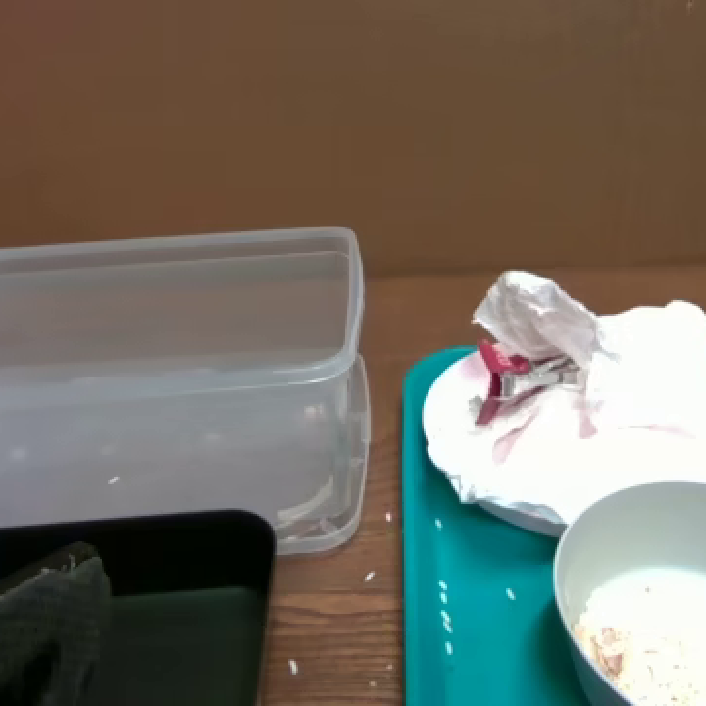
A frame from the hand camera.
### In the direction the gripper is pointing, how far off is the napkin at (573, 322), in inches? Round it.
10 in

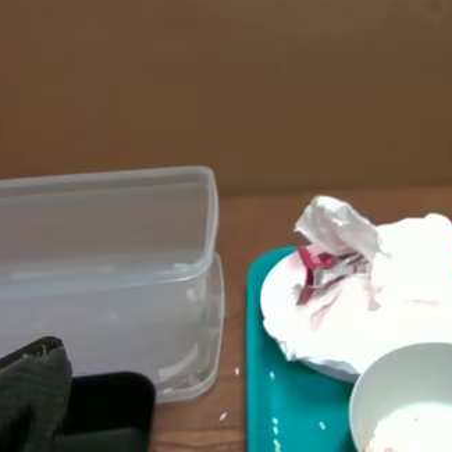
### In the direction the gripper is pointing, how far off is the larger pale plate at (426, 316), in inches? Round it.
9 in

